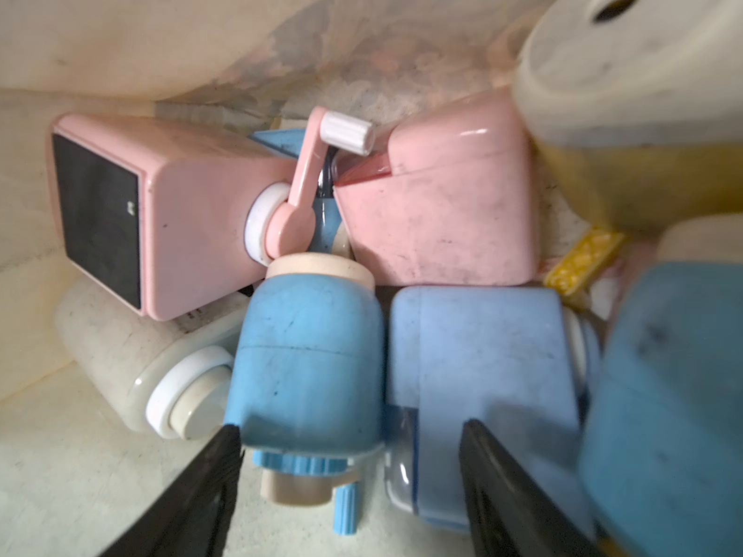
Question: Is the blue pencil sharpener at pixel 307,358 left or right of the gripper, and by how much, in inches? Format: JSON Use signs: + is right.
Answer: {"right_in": -0.6}

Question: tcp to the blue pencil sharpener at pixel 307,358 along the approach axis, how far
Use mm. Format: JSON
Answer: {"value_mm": 20}

